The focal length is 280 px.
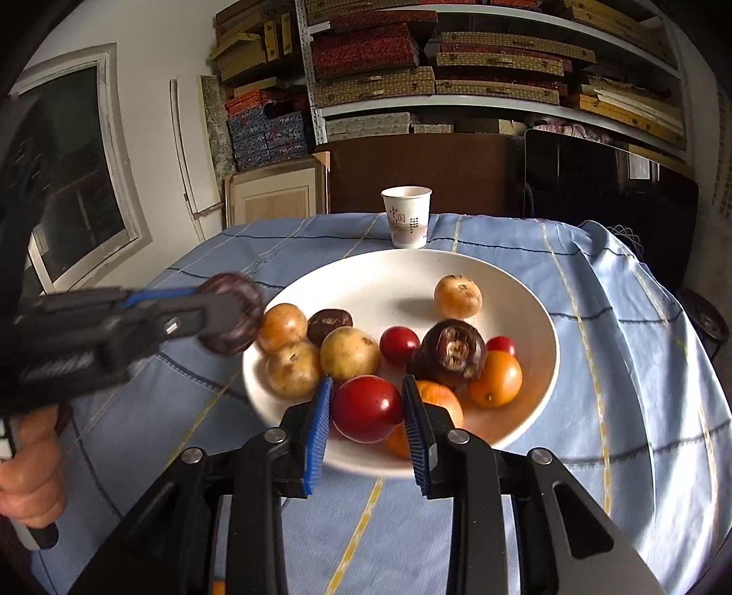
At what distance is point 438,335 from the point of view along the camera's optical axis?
0.161 metres

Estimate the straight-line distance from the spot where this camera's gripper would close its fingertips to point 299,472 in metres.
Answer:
0.064

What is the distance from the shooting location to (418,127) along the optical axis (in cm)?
103.4

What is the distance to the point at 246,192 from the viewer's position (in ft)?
4.345

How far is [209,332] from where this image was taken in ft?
0.375

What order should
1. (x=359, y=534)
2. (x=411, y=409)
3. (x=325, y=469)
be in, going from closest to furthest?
(x=411, y=409), (x=359, y=534), (x=325, y=469)

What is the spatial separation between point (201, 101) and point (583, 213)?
1947 millimetres

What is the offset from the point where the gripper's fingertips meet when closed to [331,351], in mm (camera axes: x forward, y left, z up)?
(62, 26, 10)

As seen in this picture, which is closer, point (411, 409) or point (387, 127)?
point (411, 409)

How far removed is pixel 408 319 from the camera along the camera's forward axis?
271mm

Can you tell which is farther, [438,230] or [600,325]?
[438,230]

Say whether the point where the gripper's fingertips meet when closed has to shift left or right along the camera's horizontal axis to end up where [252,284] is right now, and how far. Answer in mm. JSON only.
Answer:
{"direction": "left", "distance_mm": 60}

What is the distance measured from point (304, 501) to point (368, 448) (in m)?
0.055

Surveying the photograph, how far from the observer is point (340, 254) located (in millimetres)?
425

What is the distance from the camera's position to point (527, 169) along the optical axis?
854 millimetres

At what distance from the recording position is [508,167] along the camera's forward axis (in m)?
0.940

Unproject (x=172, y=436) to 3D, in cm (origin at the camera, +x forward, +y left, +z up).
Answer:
(18.4, 17.0, -10.8)

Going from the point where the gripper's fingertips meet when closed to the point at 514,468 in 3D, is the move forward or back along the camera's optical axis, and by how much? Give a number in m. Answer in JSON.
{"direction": "back", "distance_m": 0.063}

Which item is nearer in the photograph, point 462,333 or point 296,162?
point 462,333

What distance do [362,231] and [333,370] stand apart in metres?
0.351

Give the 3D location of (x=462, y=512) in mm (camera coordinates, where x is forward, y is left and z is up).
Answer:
(51, -22, -46)

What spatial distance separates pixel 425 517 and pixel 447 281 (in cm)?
19.5

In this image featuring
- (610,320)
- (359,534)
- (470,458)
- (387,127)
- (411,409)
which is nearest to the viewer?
(470,458)

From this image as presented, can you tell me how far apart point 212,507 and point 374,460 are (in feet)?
0.338

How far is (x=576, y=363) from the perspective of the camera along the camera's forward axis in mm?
199

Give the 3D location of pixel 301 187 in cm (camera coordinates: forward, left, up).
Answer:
(122.5, 31.5, 59.3)

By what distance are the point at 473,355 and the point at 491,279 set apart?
14.5cm
